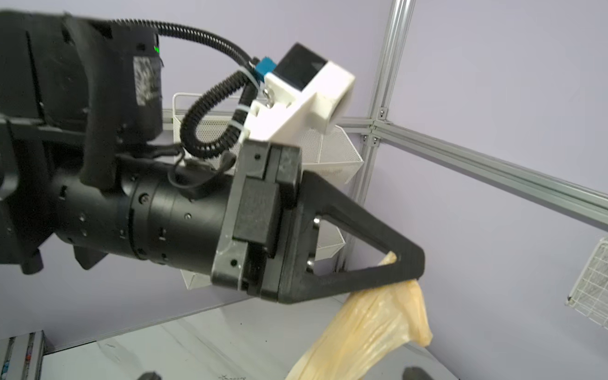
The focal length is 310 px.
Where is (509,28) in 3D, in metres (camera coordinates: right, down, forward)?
(0.334, -0.247, 0.555)

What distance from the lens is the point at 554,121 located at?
0.508m

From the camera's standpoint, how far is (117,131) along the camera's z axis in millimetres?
146

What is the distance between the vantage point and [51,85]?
0.439 feet

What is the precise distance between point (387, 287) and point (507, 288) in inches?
20.69

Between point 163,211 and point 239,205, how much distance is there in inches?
1.94

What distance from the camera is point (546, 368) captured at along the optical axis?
532mm

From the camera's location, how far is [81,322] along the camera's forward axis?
1.931 ft

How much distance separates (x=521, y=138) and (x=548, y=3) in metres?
0.185

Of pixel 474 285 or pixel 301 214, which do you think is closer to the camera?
pixel 301 214

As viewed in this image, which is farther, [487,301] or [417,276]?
[487,301]

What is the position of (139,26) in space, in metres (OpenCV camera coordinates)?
(-0.078, -0.071, 0.143)

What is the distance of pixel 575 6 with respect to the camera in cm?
48.6

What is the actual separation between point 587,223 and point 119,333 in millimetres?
858

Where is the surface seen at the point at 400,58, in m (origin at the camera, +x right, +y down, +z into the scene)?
(0.211, -0.274, 0.732)

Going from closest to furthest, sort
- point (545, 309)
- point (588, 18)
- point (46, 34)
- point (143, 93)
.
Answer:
point (46, 34) < point (143, 93) < point (588, 18) < point (545, 309)

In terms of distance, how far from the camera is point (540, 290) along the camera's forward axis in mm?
536

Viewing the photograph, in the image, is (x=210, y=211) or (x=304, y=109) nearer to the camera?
(x=210, y=211)

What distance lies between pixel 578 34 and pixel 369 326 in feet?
1.785

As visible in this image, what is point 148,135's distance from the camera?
0.529ft

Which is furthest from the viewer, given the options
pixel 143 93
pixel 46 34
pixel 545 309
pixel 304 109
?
pixel 545 309

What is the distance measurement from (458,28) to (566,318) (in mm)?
498

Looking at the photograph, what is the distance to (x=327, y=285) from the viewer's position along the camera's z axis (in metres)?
0.157
